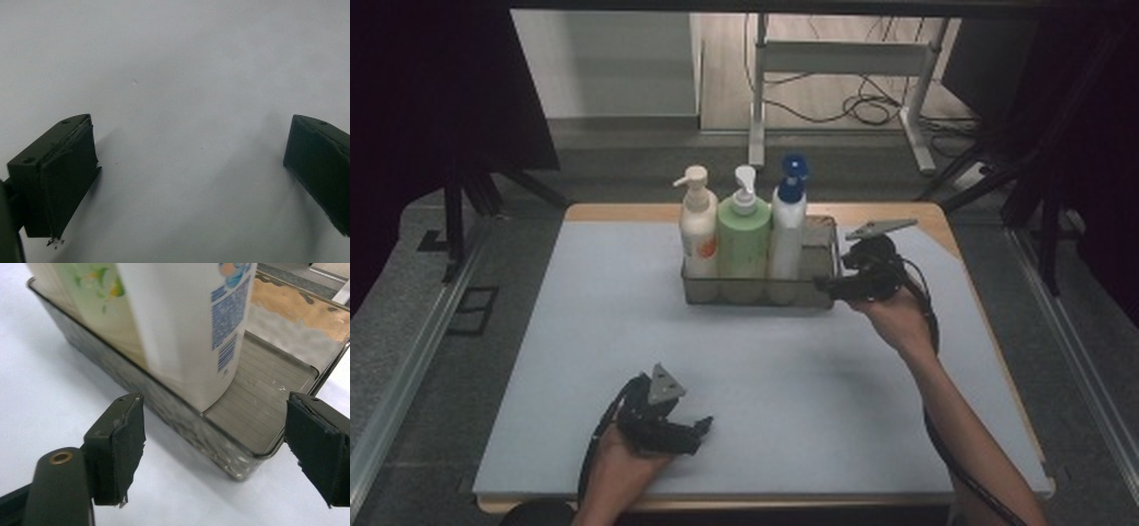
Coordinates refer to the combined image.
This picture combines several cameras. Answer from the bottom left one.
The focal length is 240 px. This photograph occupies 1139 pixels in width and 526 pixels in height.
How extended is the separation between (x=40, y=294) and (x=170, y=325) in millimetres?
163

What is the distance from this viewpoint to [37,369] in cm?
27.7

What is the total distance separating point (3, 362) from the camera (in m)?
0.29

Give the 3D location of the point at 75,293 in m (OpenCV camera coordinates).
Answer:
(-0.065, -0.067, 0.163)

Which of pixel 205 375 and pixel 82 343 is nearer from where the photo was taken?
pixel 205 375

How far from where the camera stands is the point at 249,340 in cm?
27.1

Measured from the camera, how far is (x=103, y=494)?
7.3cm

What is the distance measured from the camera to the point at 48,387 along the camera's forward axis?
26.3 cm

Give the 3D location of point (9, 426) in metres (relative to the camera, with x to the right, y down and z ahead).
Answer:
(-0.160, 0.030, 0.244)

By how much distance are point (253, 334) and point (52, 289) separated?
0.21 m

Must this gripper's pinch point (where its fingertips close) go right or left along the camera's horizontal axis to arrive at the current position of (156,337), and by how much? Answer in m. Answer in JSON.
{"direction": "left", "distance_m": 0.028}

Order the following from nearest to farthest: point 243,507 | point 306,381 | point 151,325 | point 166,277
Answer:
point 166,277
point 151,325
point 243,507
point 306,381

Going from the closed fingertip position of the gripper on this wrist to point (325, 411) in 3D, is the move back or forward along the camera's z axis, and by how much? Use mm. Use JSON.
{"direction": "back", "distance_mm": 33}

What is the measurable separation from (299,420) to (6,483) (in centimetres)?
24.0

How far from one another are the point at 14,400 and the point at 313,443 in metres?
0.28

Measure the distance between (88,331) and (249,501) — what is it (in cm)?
18.6

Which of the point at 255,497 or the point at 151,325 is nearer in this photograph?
the point at 151,325

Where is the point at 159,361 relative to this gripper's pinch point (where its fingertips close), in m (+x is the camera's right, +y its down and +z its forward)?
(-0.028, -0.028, 0.046)

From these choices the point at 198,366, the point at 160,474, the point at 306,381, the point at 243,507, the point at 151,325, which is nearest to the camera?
the point at 151,325

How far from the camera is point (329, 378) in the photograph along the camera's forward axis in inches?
9.31

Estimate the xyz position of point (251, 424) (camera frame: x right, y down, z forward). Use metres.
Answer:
(0.073, 0.028, 0.219)

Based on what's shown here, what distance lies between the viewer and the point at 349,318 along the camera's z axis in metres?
0.19

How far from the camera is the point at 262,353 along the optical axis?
0.26 metres

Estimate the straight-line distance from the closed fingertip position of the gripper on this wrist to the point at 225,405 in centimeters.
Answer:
12.4

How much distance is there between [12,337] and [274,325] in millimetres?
313

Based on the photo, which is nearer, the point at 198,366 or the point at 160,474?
the point at 198,366

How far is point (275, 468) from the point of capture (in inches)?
7.74
